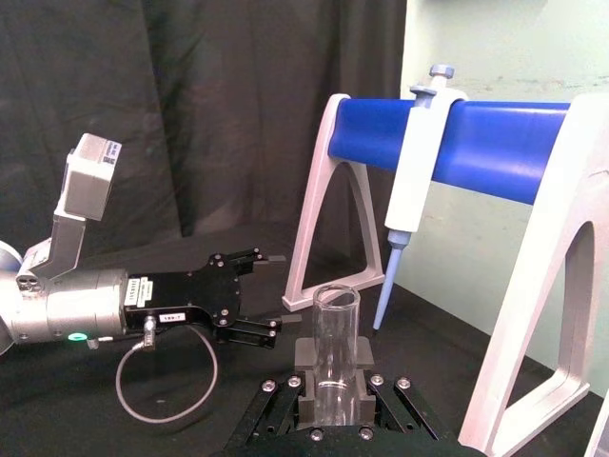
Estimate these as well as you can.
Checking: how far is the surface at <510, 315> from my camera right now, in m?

~0.254 m

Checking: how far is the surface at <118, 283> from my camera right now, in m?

~0.311 m

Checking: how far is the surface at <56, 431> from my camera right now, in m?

~0.332 m

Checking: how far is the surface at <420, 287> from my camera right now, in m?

~0.924 m

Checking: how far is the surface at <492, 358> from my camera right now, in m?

~0.266 m

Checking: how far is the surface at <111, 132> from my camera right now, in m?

~0.625 m

